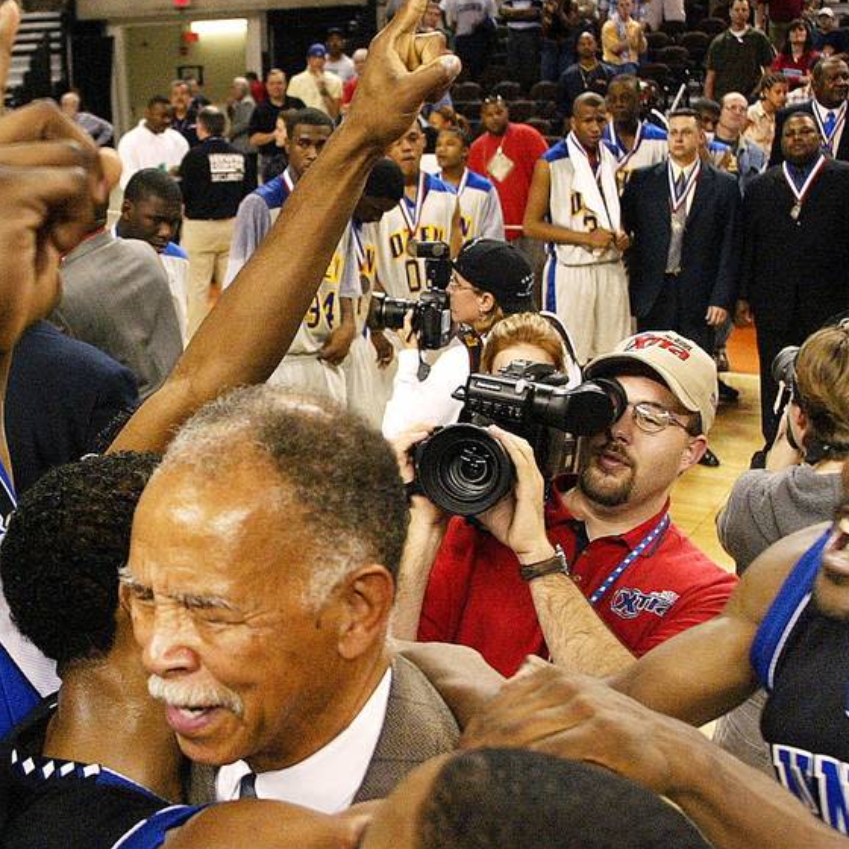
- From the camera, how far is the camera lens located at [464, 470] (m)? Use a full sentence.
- The camera sees the camera lens located at [464, 470] at a depth of 2.53 metres.
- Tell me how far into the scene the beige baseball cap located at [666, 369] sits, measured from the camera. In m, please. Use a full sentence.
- From the lens, the beige baseball cap located at [666, 369] is about 2.70 metres away.
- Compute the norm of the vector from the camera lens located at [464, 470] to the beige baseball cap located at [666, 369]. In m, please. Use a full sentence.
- The camera lens located at [464, 470] and the beige baseball cap located at [666, 369] sit about 0.37 metres from each other.
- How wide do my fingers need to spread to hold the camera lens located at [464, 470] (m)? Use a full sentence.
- Side to side, the width of the camera lens located at [464, 470] is about 0.11 metres.
